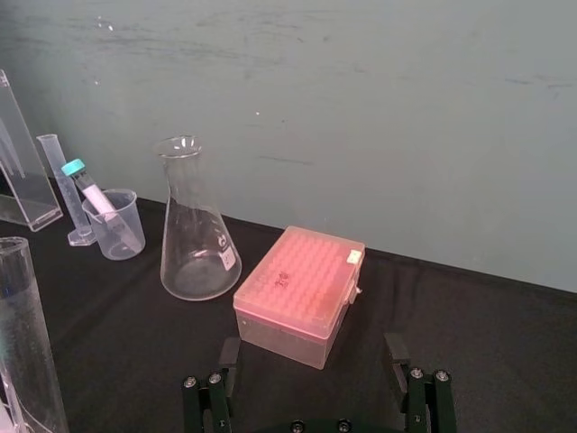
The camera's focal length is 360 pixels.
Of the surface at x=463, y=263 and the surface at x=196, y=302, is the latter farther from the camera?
no

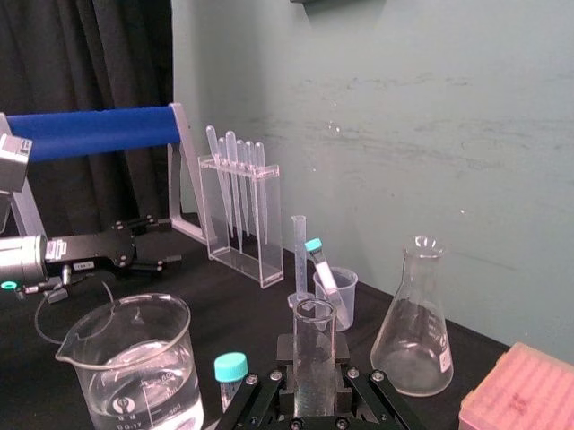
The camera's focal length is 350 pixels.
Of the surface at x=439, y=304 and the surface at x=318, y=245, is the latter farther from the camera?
yes

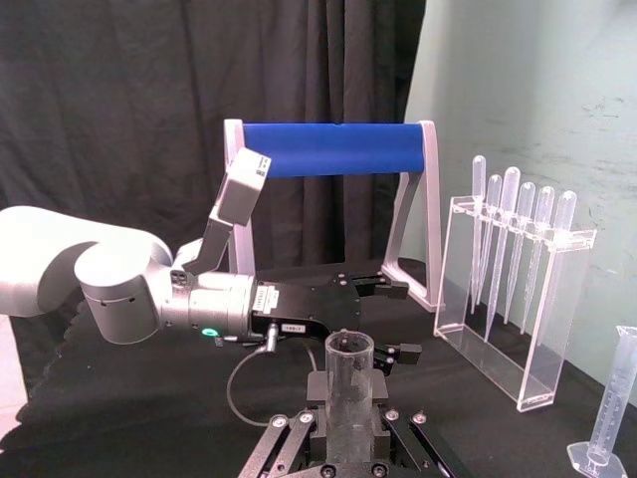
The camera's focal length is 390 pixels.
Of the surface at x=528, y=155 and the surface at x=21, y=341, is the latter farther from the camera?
yes

